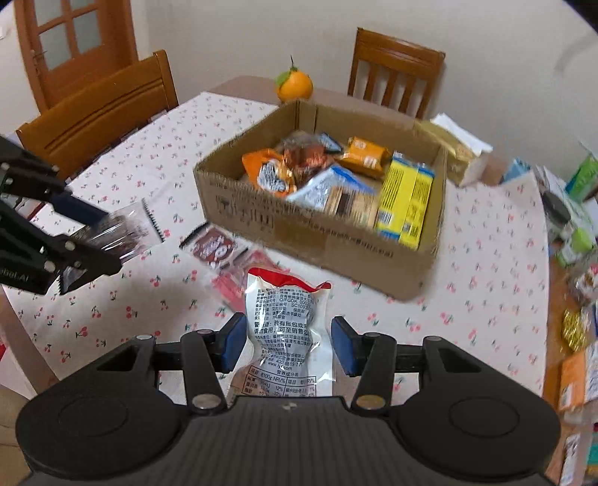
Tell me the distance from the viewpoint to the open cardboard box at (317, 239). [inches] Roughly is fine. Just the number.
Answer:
10
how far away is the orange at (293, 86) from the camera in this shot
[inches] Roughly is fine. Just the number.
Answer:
20
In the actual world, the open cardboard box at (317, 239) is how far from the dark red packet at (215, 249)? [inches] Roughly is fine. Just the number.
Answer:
5
